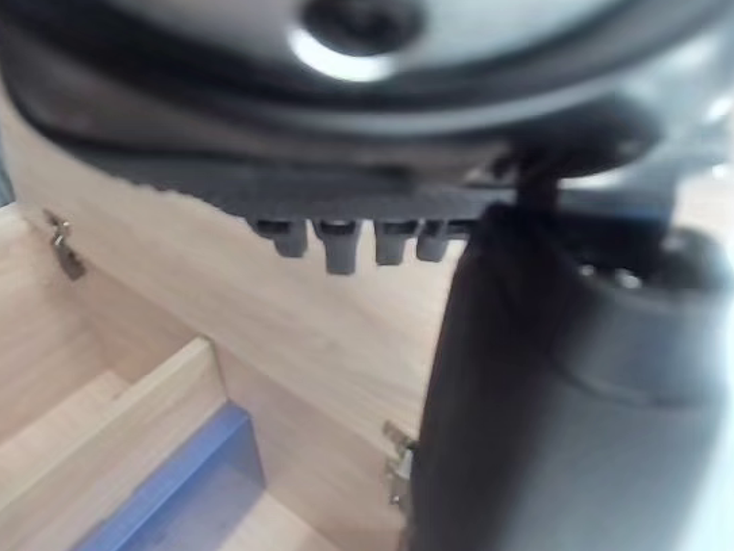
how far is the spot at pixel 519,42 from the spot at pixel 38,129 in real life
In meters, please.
approx. 0.076 meters
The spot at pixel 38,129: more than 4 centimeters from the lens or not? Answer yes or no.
yes
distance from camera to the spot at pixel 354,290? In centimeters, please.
approx. 28.2 centimeters
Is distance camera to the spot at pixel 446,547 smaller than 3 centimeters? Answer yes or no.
no
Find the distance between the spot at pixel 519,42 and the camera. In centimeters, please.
approx. 4.5 centimeters
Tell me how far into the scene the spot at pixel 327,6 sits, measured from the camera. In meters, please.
approx. 0.042 meters
